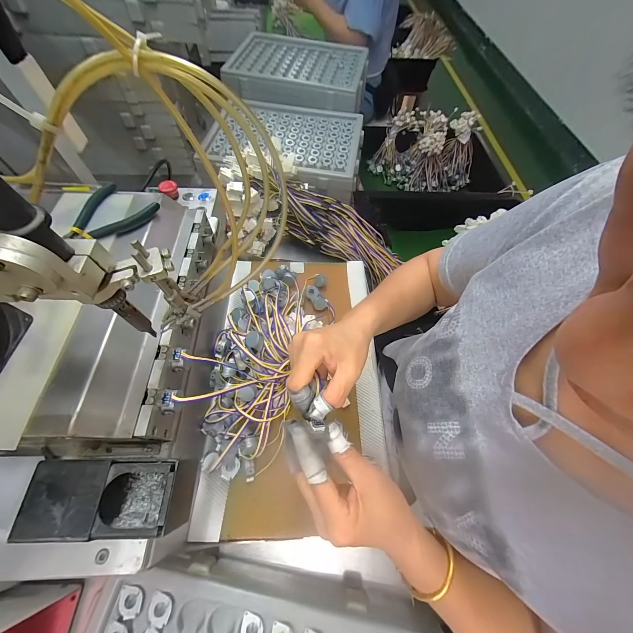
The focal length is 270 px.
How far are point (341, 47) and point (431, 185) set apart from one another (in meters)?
0.605

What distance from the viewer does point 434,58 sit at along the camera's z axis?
5.076ft

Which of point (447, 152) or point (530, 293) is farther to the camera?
point (447, 152)

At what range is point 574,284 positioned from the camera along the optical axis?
0.609 feet

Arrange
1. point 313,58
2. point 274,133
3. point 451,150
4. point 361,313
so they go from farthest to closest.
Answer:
point 451,150 → point 313,58 → point 274,133 → point 361,313

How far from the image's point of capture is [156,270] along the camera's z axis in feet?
0.577

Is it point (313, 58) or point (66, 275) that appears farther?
point (313, 58)

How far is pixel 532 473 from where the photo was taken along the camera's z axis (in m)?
0.180

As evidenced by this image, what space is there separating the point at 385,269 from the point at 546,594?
53.6 cm

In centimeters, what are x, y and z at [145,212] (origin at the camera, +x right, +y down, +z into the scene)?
(-20.8, -12.7, 33.1)

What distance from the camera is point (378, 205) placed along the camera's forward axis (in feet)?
2.511

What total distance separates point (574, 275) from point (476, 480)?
165 mm

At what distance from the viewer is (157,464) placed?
0.756 feet

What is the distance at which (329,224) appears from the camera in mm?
582

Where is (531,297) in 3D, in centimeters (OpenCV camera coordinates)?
(16.3, -1.5, 20.5)

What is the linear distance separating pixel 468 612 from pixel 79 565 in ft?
1.120

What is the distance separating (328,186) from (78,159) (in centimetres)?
47.6

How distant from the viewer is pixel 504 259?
9.14 inches

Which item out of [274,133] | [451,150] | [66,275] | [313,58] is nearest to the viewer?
[66,275]

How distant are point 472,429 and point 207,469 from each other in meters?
0.328

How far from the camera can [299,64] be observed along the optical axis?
32.47 inches

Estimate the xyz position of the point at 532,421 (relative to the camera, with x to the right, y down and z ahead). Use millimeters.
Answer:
(151, 73, 188)
